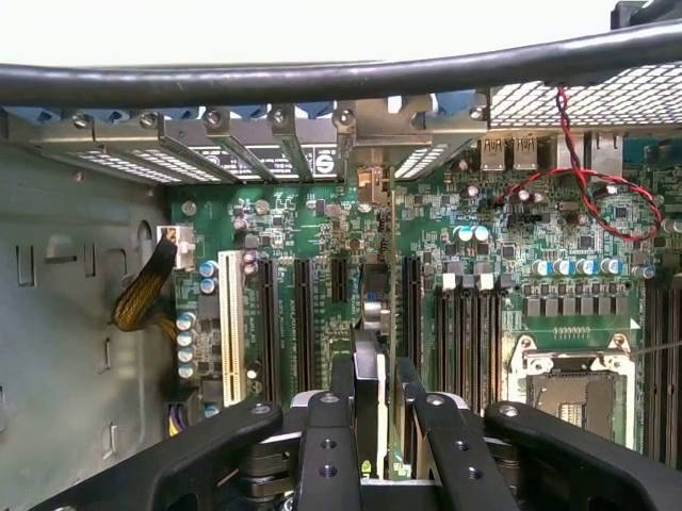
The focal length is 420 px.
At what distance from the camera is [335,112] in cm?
12.3

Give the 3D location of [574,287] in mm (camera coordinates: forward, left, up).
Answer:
(244, -137, -16)

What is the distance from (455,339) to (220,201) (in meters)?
0.157

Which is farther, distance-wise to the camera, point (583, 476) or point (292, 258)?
point (292, 258)

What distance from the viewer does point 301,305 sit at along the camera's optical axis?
237mm

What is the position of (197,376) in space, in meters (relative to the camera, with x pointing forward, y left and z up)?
(0.243, 0.083, -0.068)

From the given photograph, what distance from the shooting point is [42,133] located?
12.8 cm

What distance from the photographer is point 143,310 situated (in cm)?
17.8

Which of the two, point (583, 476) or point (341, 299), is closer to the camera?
point (583, 476)

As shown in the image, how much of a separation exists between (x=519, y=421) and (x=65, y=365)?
0.158 meters

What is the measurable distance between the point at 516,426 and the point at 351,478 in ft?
0.150

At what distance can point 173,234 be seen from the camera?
0.218 m

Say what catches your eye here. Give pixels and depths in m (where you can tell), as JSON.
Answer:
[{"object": "grey case wall", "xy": [64, 320], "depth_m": 0.158}, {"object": "thick black cable", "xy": [321, 75]}, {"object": "motherboard", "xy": [310, 228], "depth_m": 0.242}, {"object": "red-and-black twisted wire", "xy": [575, 171]}, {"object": "processor socket", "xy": [570, 389], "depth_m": 0.245}, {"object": "gpu", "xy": [368, 320]}]

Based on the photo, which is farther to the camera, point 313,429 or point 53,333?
point 53,333

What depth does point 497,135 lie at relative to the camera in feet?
0.707

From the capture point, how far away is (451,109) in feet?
0.406

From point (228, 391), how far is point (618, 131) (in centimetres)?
24.5

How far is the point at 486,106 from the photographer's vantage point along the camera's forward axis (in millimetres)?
131
